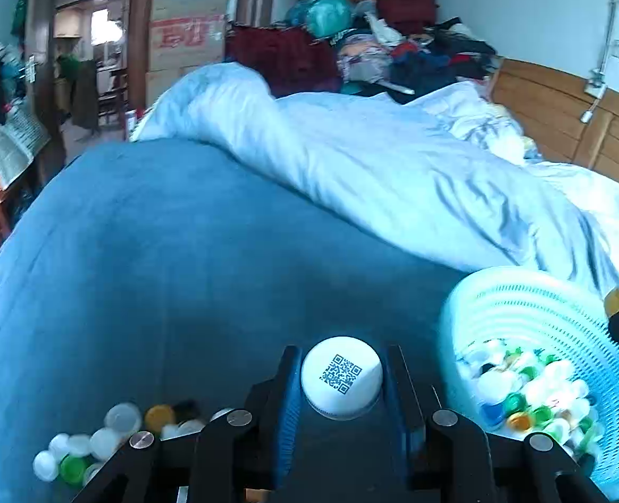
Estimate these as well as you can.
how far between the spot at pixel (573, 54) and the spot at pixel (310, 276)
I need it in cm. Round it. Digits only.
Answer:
156
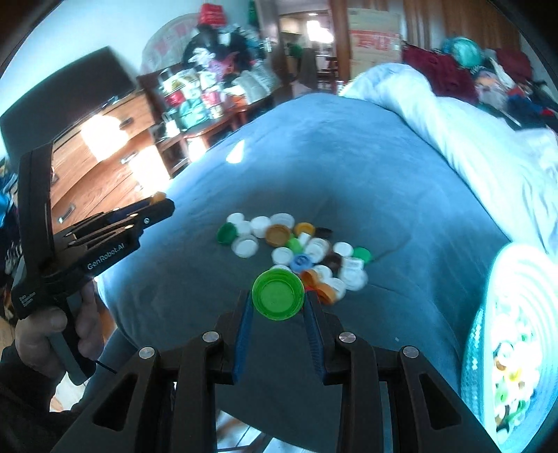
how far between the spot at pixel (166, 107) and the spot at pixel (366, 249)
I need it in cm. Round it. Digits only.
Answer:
147
